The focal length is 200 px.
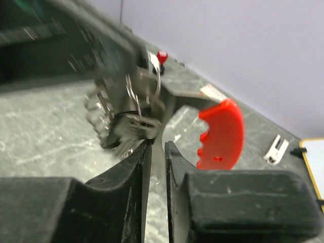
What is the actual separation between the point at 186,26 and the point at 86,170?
567 mm

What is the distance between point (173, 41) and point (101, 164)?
0.538 metres

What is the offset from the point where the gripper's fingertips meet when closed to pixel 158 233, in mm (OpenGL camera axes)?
(-10, -196, -221)

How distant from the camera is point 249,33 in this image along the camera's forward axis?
1.921 feet

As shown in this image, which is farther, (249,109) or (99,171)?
(249,109)

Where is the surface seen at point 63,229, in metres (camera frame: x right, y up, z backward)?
(-0.016, -0.017, -0.031)

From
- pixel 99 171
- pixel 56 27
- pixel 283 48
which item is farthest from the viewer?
pixel 283 48

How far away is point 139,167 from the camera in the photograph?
9.5 cm

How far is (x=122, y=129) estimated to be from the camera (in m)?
0.108

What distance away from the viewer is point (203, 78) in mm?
727

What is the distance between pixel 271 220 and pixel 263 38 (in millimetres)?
652

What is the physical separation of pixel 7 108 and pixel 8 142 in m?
0.100

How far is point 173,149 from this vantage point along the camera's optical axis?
0.120 metres

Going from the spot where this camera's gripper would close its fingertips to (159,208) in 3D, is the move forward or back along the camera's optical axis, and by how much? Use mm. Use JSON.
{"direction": "forward", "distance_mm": 251}

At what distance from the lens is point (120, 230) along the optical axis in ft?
0.210

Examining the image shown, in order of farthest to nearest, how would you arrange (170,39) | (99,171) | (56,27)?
(170,39), (99,171), (56,27)

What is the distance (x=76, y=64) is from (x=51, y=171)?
38.0cm

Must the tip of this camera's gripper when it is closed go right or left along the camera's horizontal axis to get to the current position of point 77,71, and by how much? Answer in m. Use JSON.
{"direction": "left", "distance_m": 0.038}

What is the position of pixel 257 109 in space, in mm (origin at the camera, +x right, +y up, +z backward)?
(322, 38, -692)

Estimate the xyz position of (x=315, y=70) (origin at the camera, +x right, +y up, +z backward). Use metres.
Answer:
(0.406, 0.135, -0.533)

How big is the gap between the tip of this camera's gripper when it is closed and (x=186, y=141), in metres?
0.380

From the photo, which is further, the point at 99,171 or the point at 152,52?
the point at 152,52

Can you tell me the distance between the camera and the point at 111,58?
8.7 centimetres

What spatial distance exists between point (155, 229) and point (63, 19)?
1.257ft

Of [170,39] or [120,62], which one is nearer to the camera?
[120,62]

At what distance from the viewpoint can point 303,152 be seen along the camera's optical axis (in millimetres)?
556

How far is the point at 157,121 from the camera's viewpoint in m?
0.108
